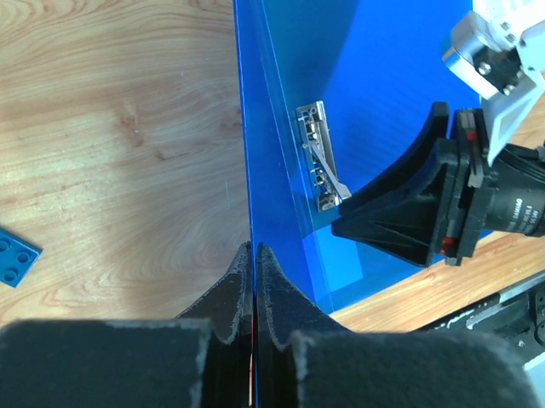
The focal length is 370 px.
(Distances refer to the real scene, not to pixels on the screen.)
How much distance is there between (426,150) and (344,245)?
0.139 m

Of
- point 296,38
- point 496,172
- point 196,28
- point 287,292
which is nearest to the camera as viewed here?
point 287,292

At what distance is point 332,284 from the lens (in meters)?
0.375

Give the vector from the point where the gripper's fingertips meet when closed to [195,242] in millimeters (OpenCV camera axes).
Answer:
(-60, 15, 170)

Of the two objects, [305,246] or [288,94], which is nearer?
[288,94]

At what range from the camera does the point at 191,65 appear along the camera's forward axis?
297 millimetres

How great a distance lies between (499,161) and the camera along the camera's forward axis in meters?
0.235

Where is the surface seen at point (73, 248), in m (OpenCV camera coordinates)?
(-0.157, 0.035, 0.282)

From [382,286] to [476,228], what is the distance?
177 millimetres

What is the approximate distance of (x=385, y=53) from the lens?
0.361 m

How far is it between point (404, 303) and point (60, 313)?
1.137 ft

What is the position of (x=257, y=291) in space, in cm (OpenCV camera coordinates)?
(-0.4, 2.3, 9.5)

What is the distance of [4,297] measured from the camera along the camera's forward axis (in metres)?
0.268

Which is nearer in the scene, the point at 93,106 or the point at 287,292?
the point at 287,292

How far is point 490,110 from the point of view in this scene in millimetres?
211

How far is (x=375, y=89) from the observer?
363 mm

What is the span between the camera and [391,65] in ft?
1.200

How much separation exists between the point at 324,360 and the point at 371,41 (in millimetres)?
374

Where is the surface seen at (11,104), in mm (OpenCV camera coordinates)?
(-187, -72, 254)

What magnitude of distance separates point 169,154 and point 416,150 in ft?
0.630

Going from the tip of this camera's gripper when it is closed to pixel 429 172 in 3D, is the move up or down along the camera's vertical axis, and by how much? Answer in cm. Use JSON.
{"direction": "up", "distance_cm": 3.8}

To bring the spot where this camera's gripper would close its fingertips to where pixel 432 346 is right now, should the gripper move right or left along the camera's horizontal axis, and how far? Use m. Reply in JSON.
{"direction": "right", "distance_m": 0.022}

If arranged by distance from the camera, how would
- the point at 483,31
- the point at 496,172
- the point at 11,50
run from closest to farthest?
the point at 483,31 → the point at 496,172 → the point at 11,50

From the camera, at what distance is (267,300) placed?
8.8cm

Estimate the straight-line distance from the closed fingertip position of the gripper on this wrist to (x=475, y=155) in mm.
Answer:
152

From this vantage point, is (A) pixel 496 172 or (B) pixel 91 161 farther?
(B) pixel 91 161
